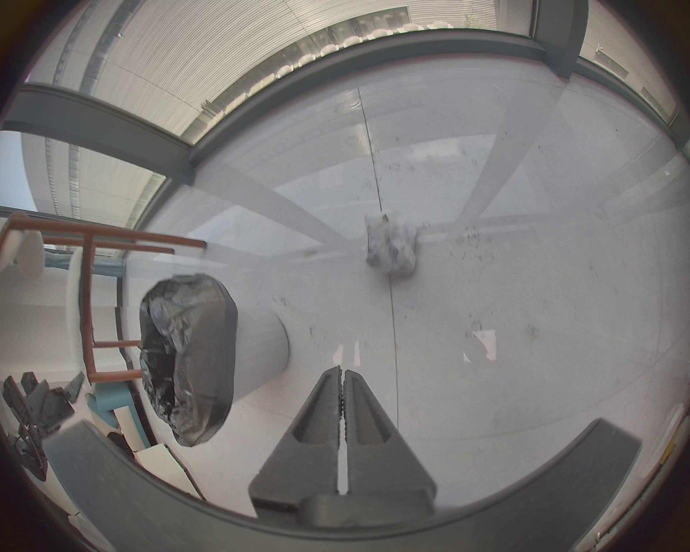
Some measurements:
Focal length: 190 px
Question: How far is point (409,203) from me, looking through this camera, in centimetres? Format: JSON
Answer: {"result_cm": 31.5}

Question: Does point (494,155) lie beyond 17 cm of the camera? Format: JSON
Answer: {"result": true}

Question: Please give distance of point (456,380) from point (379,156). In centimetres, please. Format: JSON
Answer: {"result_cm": 44.6}

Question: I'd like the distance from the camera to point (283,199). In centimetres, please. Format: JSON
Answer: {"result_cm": 42.6}

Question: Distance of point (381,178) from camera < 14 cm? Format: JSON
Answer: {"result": false}

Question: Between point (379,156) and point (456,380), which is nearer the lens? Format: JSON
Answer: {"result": "point (456,380)"}

